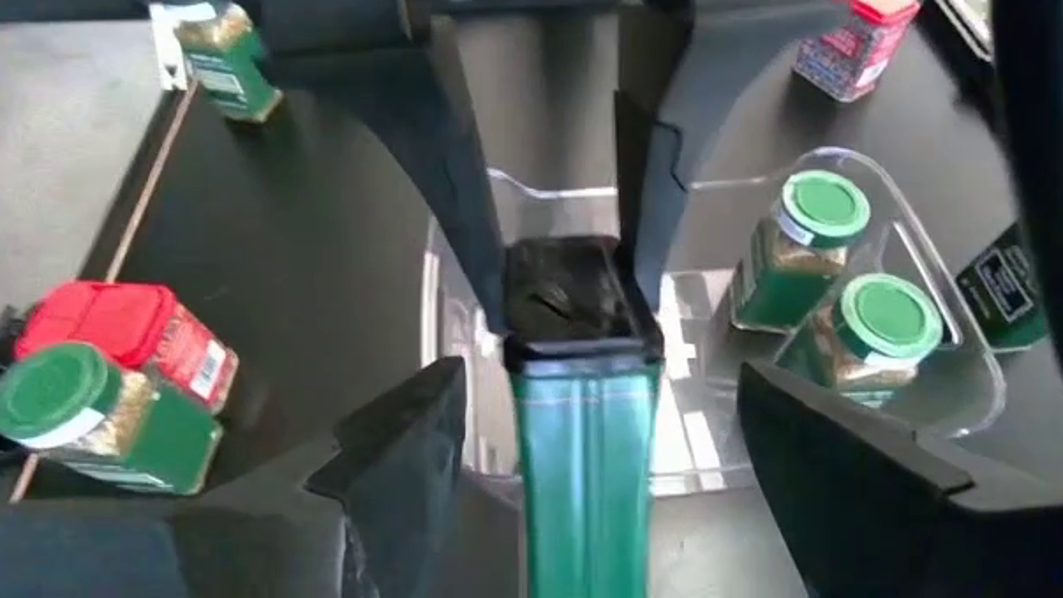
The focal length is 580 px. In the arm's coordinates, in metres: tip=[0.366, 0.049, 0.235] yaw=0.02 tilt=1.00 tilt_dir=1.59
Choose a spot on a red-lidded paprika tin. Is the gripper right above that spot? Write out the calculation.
Red-lidded paprika tin: pixel (126, 316)
Where the gripper would land: (602, 402)
Offset right in the image ≈ -0.234 m
Offset up in the image ≈ 0.113 m
Image right, in the arm's axes = (cos(yaw), sin(yaw)) = (cos(0.02), sin(0.02)) = (1.000, 0.020)
Image up, in the arm's axes = (-sin(yaw), cos(yaw)) = (-0.020, 1.000)
Move = offset right × image right + offset up × image up = -0.234 × (1.000, 0.020) + 0.113 × (-0.020, 1.000) = (-0.236, 0.108) m
Goal = tip + move = (0.366, 0.049) + (-0.236, 0.108) = (0.130, 0.157) m
Distance to move = √((-0.236)² + 0.108²) = 0.260 m
Lined up (within 0.02 m)? 0.260 ≥ 0.02, so no
